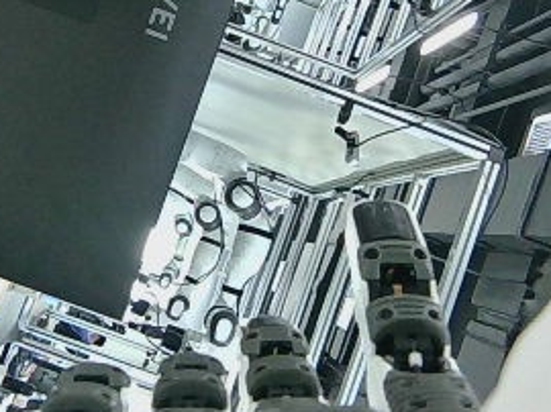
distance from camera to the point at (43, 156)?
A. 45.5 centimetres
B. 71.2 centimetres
B. 71.2 centimetres

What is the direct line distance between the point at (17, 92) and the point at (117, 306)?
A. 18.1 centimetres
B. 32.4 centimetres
A. 18.1 centimetres

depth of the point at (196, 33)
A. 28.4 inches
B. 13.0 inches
A. 28.4 inches

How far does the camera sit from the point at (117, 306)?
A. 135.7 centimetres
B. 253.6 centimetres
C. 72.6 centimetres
C. 72.6 centimetres

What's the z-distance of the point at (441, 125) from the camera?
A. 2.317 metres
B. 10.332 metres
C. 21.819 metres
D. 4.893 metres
A. 2.317 metres

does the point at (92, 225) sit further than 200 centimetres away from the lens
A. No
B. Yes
A. No

